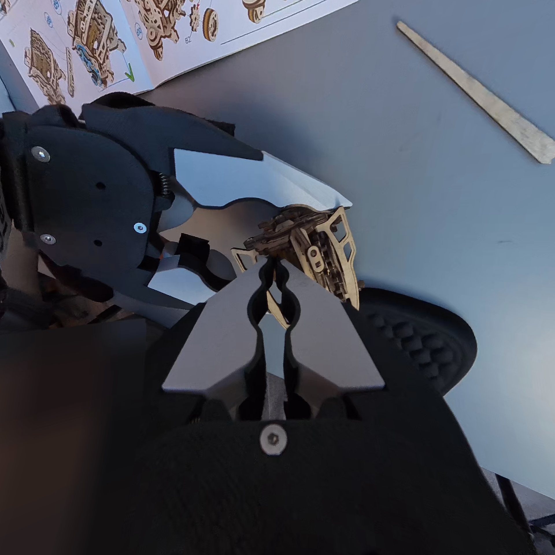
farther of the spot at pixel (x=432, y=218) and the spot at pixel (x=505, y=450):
the spot at pixel (x=505, y=450)
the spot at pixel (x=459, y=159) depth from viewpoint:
5.3 inches
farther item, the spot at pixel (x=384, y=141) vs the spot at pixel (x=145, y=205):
the spot at pixel (x=384, y=141)
